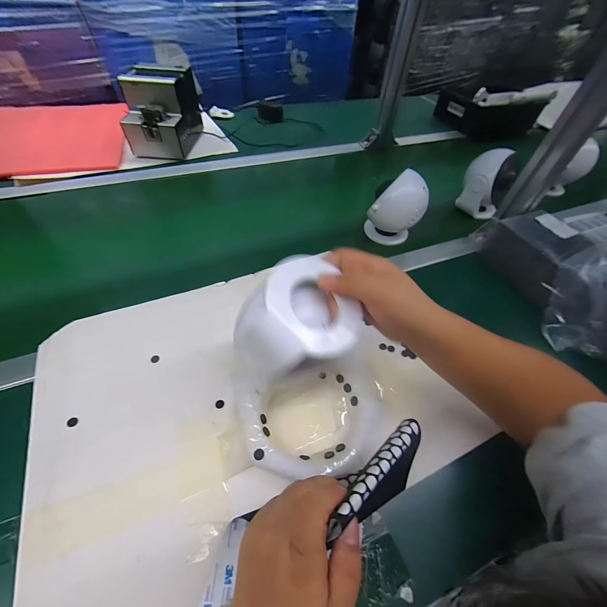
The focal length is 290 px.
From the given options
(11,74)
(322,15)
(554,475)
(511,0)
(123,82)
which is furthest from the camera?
(511,0)

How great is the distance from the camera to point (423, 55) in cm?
124.8

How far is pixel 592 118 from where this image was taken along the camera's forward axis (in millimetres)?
409

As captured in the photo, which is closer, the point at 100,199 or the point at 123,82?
the point at 123,82

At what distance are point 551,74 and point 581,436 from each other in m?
2.373

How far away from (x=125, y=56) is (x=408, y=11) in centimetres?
78.0

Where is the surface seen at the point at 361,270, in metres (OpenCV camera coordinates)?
(0.049, -0.027, 0.239)

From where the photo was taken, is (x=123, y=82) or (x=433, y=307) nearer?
(x=433, y=307)

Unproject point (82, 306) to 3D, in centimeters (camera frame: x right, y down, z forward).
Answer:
(-85.1, 1.0, 109.9)

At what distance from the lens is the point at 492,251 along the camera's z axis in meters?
0.505

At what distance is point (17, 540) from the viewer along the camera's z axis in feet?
0.841

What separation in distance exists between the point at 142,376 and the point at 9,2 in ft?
3.294

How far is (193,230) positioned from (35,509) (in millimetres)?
1136

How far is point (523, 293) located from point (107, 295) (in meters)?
1.337

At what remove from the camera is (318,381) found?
13.90 inches

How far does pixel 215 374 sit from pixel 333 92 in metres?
1.201

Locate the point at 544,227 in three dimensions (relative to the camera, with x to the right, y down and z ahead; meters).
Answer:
(0.428, -0.135, 0.506)

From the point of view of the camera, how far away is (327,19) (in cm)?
94.3

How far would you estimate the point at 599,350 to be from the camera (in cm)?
40.3

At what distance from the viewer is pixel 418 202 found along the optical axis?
0.484m

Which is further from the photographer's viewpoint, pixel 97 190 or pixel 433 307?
pixel 97 190

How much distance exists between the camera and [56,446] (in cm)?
30.2

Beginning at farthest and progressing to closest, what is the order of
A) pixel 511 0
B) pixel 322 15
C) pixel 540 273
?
1. pixel 511 0
2. pixel 322 15
3. pixel 540 273
